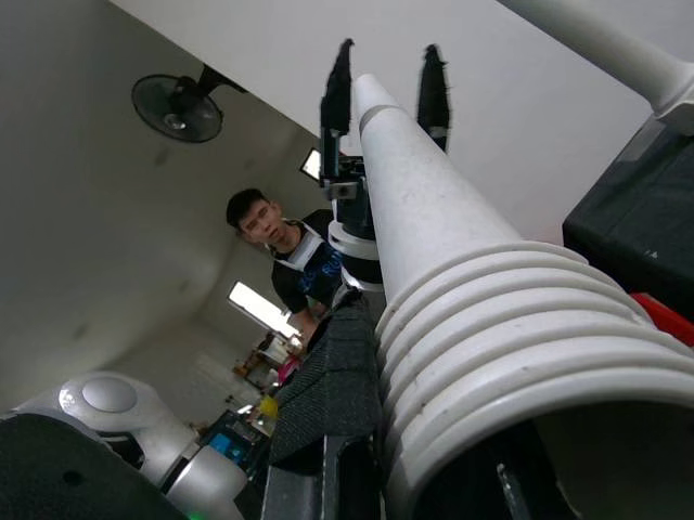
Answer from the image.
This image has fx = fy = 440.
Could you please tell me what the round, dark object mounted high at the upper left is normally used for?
It is a fan, normally used to move air and keep people cool.

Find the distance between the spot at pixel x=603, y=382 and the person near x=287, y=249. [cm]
Roughly 121.7 cm in a straight line.

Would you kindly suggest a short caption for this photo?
Tilted robot's-eye view of a workspace

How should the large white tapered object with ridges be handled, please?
Grip its narrow end gently.

